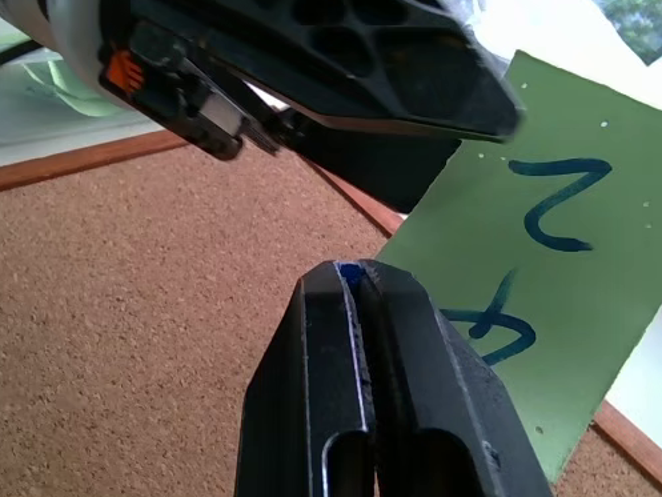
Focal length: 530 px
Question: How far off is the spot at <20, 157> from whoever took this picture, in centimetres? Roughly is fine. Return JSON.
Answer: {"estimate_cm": 29}

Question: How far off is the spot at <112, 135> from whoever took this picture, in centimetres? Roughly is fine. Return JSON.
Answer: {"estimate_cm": 33}

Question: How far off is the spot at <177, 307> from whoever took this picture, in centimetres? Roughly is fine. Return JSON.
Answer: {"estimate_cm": 24}

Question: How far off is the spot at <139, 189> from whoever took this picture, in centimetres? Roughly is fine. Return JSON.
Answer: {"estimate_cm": 29}

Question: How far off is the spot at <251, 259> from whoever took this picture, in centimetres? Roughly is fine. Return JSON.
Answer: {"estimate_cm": 28}

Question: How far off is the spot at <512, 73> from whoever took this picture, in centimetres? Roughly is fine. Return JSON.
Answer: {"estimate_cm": 13}

